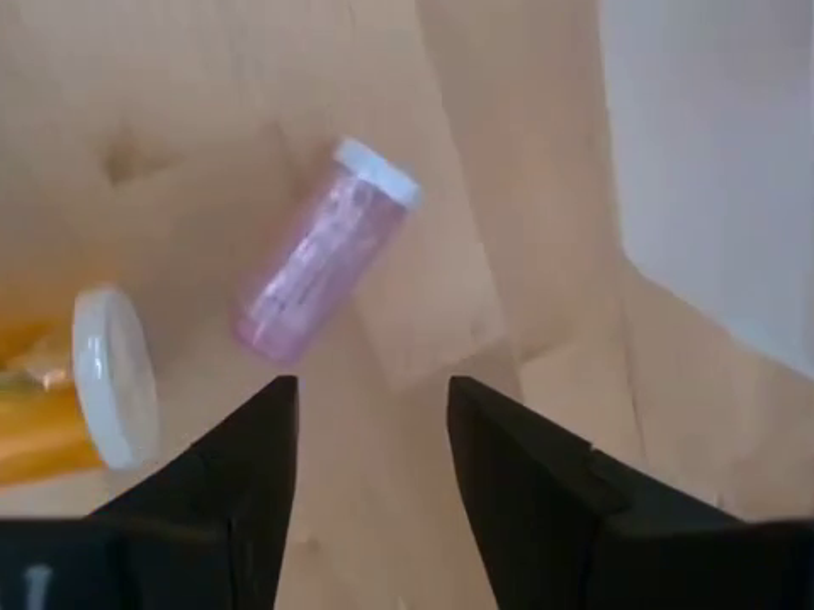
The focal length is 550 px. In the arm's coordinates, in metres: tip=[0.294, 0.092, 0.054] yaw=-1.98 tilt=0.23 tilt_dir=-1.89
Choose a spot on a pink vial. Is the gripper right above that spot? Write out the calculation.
Pink vial: at (320, 254)
Going straight down, the gripper lands at: (320, 294)
Gap right in the image ≈ -0.003 m
Gap up in the image ≈ 0.017 m
Image right, in the arm's axes = (cos(yaw), sin(yaw)) = (cos(-1.98), sin(-1.98)) = (-0.398, -0.917)
Image up, in the arm's axes = (-sin(yaw), cos(yaw)) = (0.917, -0.398)
Move = gap right * image right + gap up * image up = -0.003 * (-0.398, -0.917) + 0.017 * (0.917, -0.398) = (0.017, -0.004) m
Target = tip + move = (0.294, 0.092) + (0.017, -0.004) = (0.311, 0.088) m
Length of the move = sqrt(0.017^2 + (-0.004)^2) = 0.017 m
Lined up (within 0.02 m)? 0.017 < 0.02, so yes
